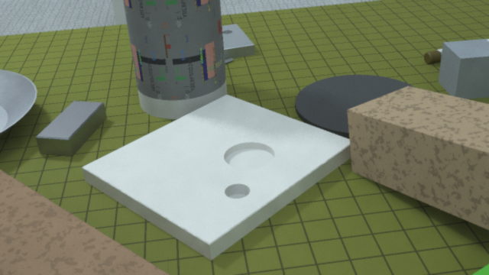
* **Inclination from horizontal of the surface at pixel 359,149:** 90°
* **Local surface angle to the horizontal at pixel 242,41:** 0°
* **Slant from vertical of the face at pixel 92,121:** 1°
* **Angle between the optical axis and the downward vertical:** 60°
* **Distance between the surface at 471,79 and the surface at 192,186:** 9 inches
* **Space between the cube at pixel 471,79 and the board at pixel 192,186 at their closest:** 4 inches
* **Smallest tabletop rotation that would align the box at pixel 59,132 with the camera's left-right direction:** 77°
